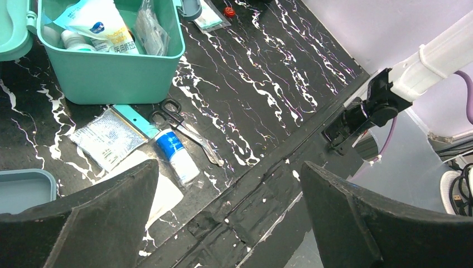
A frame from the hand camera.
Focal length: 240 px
Still short of the tube after the jaws advance 0.2 metres straight ahead?
=> no
Is the target, the tube, left or right of where the fingers are?
=> left
